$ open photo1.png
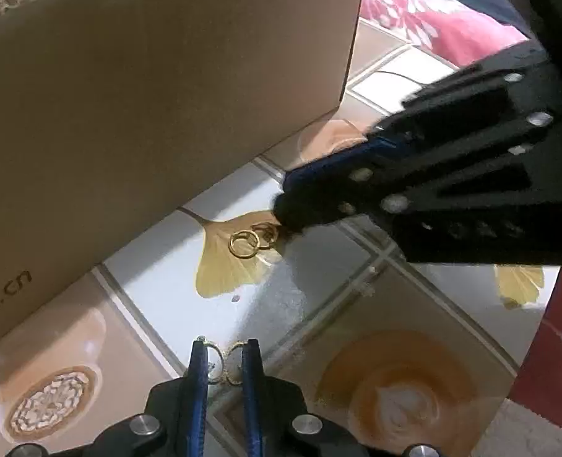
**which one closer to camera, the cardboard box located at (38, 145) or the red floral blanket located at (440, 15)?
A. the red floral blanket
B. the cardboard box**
B

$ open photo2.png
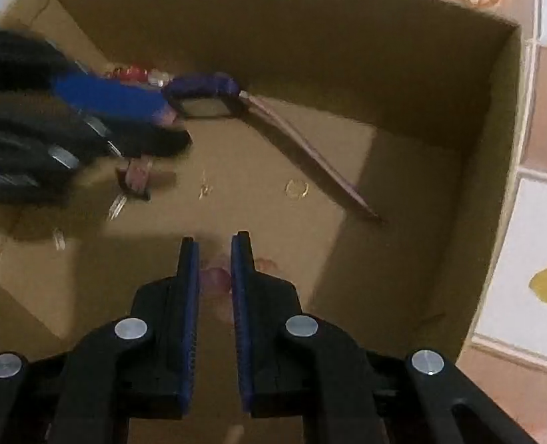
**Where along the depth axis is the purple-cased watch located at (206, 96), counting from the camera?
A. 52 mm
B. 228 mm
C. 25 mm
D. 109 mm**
B

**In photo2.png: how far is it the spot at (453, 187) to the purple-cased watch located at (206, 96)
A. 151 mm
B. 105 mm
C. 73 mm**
A

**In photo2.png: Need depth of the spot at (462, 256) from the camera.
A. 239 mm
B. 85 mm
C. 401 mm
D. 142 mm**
D

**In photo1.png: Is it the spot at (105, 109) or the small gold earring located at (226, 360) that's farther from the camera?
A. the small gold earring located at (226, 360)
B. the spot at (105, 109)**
A

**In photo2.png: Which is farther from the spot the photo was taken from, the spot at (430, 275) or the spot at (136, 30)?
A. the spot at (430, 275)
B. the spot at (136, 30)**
B

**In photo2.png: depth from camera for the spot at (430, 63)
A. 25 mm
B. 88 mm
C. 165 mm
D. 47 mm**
C

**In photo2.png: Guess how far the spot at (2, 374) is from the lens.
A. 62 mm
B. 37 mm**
A

